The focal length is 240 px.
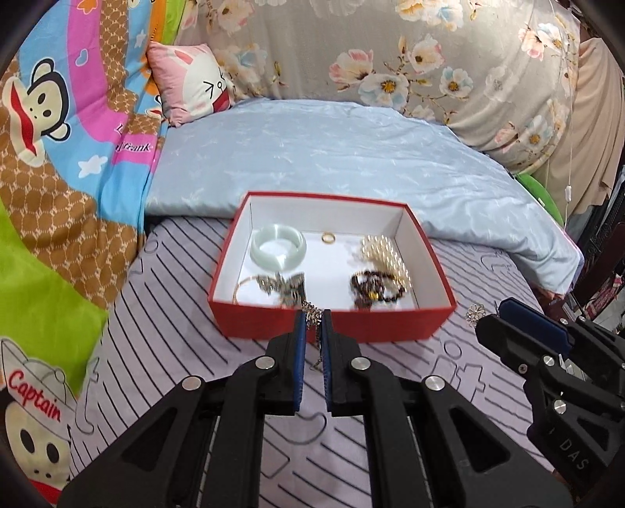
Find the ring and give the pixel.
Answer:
(329, 237)

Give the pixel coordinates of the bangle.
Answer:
[277, 246]

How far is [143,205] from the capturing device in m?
0.322

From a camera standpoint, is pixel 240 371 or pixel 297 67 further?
pixel 297 67

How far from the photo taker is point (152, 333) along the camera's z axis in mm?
209

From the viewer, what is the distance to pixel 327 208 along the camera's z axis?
33.2 centimetres

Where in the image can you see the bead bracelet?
(375, 290)

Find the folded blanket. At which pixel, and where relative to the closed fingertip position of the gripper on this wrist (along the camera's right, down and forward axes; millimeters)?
(351, 156), offset (89, -256, 382)

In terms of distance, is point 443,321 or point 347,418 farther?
point 443,321

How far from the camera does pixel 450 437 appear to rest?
0.039 meters

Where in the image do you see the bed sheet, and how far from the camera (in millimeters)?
[156, 331], 211 millimeters

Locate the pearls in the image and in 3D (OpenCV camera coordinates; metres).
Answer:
[384, 254], at (0.095, 0.000, 0.306)

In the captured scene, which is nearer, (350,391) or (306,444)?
(350,391)

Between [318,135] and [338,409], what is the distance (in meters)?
0.660

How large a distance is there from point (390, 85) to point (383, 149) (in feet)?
1.703

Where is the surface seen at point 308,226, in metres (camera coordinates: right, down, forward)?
(-0.007, -0.041, 0.351)

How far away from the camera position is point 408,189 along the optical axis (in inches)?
16.77

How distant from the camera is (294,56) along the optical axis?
2.412 feet

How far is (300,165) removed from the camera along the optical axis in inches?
17.51

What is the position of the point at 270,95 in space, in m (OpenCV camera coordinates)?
(-0.185, -0.696, 0.882)

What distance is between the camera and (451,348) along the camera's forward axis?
0.760 ft

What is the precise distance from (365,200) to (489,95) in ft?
3.454

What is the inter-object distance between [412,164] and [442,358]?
48.4 centimetres
